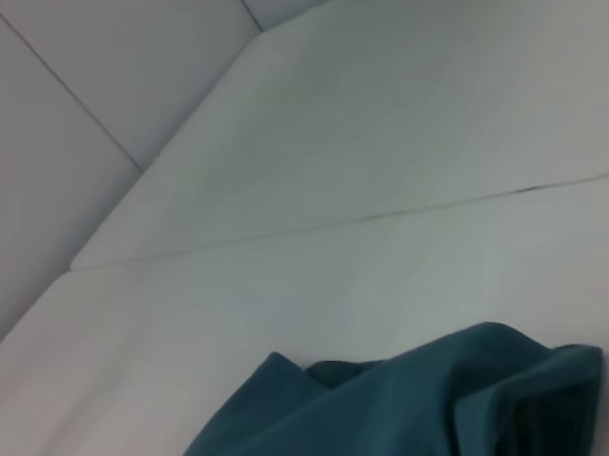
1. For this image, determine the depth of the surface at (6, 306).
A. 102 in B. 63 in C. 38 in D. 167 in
C
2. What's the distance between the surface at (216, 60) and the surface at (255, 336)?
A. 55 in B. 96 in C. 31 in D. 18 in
C
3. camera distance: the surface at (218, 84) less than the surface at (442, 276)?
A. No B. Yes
A
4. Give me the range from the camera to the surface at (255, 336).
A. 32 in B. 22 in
B
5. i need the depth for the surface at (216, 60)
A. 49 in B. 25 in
A
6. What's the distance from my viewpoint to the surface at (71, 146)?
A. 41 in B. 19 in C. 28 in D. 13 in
A
